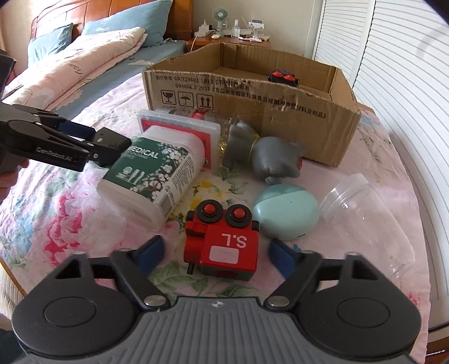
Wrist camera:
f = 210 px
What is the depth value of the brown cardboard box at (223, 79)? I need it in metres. 0.189 m from the camera.
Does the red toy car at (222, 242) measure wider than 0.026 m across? yes
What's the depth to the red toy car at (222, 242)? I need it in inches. Close to 5.2 in.
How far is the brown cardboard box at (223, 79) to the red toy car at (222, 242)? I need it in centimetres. ~15.7 cm
